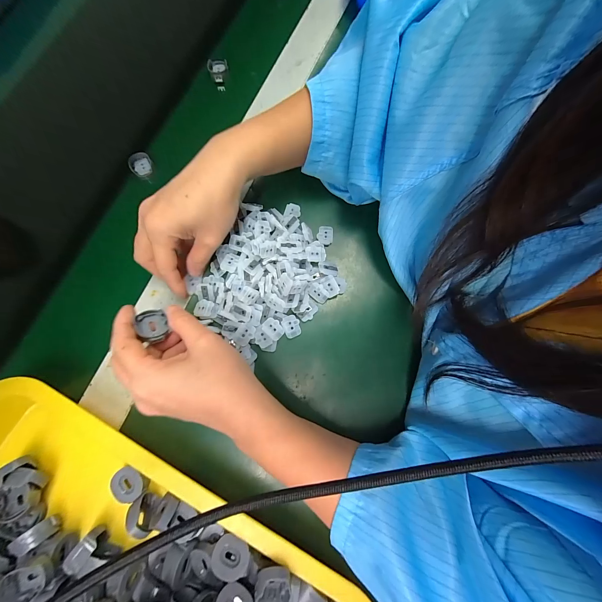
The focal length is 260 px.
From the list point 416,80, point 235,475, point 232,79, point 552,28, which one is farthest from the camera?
point 232,79

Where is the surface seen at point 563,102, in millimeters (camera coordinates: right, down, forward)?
(133, -101, 131)

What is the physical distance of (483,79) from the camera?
0.572 feet

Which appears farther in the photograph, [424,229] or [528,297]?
[424,229]

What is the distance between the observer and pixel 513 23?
15.7 centimetres

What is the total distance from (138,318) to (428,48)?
310 mm

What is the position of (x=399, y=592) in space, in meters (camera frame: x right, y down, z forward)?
(0.058, 0.172, 0.153)

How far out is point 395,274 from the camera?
10.23 inches

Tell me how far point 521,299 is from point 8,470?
0.41 meters

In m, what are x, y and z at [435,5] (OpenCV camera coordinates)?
(0.099, -0.219, 0.192)

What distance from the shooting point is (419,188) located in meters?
0.22

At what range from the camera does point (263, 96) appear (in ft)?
1.07

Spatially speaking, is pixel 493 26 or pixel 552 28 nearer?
pixel 552 28

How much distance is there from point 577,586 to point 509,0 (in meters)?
0.31

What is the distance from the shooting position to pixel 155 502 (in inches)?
8.89

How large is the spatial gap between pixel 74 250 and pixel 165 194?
34.73 inches

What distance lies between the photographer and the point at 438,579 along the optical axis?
6.31 inches

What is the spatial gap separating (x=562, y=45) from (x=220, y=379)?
0.26m

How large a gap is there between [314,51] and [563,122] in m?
0.34

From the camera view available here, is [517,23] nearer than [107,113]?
Yes

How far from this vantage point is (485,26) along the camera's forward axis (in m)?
0.16

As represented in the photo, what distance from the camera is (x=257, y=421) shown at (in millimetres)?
182

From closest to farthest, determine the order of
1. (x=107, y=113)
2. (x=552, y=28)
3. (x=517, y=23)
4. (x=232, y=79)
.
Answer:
(x=552, y=28) → (x=517, y=23) → (x=232, y=79) → (x=107, y=113)
